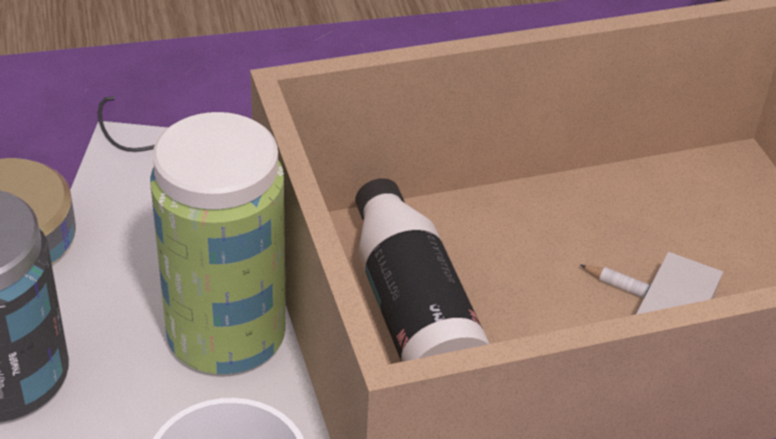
1. For this image, determine the depth of the jar near (x=220, y=241). Report lengths in cm.
72.5cm
2. Could you check if the bottle near (x=413, y=277) is closer to the camera than 200cm? True or false?
True
3. Nearer to camera: the spot at (x=261, y=134), or the spot at (x=368, y=152)?
The spot at (x=261, y=134)
